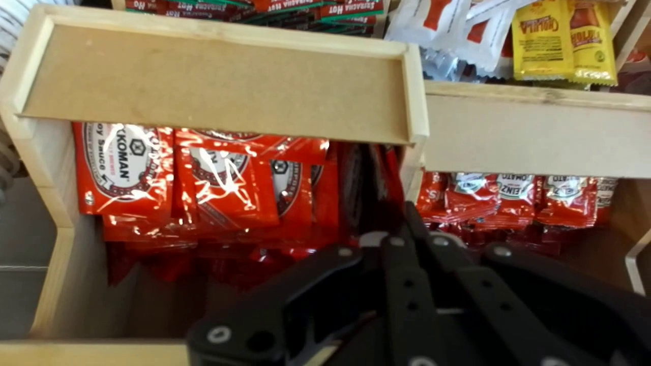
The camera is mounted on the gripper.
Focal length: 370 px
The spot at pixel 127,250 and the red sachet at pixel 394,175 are 15.5cm apart.
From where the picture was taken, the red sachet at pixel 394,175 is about 16.6cm away.
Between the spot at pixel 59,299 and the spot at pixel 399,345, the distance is 16.7cm.
